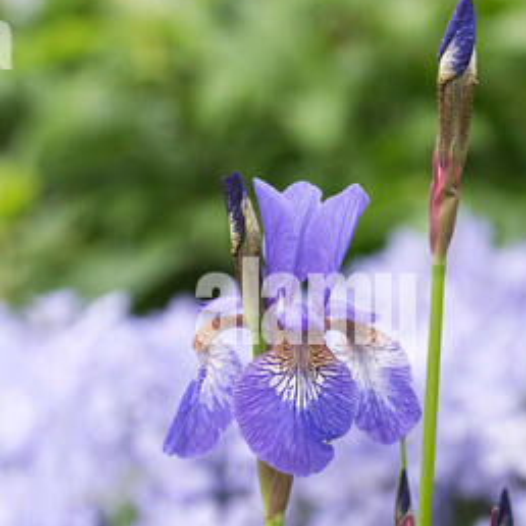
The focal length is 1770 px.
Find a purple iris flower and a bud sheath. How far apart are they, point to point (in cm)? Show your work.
Purple iris flower: pixel (298, 351), depth ≈ 40.5 cm
Bud sheath: pixel (451, 123), depth ≈ 40.5 cm
Offset across the image ≈ 6.3 cm
Depth offset = 40.5 - 40.5 = 0.0 cm
Straight-line distance = √(offset across the image² + depth offset²) = √(6.3² + 0.0²) = 6.3 cm
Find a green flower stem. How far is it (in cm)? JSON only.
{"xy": [421, 520], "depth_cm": 41.1}
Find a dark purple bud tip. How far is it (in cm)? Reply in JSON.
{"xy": [459, 37], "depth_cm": 40.4}
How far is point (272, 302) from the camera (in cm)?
41.5
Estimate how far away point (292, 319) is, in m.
0.41
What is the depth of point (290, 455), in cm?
39.0
